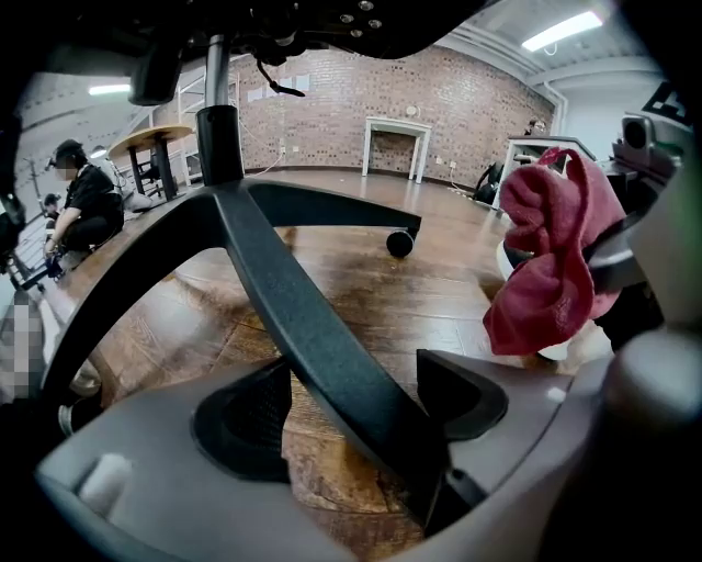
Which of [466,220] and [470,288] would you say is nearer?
[470,288]

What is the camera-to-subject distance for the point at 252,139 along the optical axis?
7.150 ft

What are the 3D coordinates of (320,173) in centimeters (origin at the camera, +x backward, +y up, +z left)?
(-194.4, 134.5, 40.7)

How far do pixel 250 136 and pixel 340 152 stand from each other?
169.1cm

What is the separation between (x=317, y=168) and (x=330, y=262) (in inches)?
112.19

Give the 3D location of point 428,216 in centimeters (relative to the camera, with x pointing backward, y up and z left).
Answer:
(-68.5, 27.1, -34.3)

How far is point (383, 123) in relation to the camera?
1.597m

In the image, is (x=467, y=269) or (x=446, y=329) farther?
(x=467, y=269)

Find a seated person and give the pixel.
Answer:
(88, 202)

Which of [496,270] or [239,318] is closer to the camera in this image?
[239,318]

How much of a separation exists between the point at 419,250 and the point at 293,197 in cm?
33.0

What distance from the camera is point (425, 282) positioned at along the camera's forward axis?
307 mm

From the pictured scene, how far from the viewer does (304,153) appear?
91.92 inches

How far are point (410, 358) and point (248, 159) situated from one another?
3.750m

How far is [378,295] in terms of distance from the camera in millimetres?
271

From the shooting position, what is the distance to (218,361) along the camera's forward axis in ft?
0.520

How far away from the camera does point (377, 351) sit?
0.194m

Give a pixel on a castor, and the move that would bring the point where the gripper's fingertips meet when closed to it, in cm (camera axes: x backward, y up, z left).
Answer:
[400,244], offset (-24.7, 12.6, -10.1)

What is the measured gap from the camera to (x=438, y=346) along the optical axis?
0.201m
